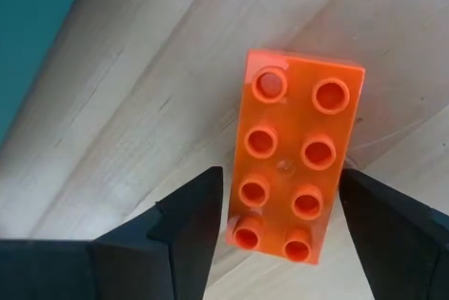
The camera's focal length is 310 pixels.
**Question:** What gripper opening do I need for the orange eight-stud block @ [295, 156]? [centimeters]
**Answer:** Around 2.9 cm across.

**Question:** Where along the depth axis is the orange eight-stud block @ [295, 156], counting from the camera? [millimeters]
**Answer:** Somewhere near 84 mm.

